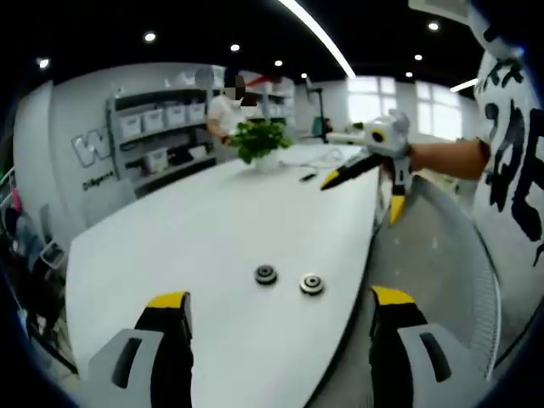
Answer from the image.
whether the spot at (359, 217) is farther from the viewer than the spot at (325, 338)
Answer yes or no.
Yes.
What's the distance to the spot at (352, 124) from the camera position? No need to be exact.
Around 351 centimeters.
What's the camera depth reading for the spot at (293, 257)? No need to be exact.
Around 38 centimeters.
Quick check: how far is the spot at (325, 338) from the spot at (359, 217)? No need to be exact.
Around 37 centimeters.
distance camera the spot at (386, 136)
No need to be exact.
Around 24 centimeters.
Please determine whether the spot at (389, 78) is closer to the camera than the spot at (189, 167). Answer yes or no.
No.
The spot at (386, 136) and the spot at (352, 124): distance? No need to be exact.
Around 402 centimeters.
